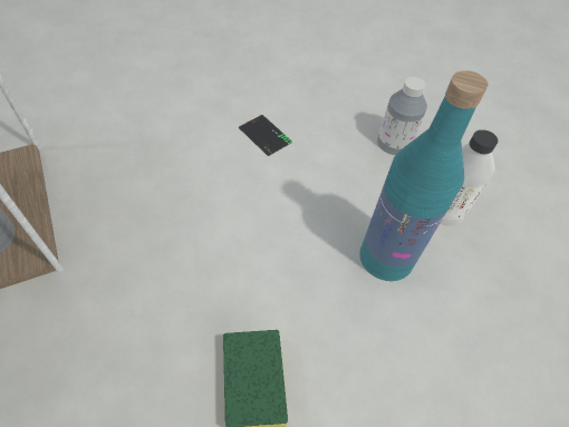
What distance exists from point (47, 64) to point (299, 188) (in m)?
0.574

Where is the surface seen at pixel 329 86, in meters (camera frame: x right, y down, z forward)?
(0.084, -0.240, 0.850)

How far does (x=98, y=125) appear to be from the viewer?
763 mm

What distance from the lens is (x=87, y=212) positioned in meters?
0.656

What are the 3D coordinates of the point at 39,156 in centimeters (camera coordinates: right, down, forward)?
(-40.2, -9.3, 70.9)

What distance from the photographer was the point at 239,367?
1.670 feet

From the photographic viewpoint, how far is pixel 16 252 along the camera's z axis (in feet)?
1.950

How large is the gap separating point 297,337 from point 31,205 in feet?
1.420

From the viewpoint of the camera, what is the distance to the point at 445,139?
429mm

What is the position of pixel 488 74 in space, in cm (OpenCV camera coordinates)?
(39.3, -27.0, 89.0)

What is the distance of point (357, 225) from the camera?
2.186 feet

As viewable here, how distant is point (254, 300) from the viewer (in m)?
0.588

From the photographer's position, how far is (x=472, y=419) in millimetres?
517

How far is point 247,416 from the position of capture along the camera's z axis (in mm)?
479
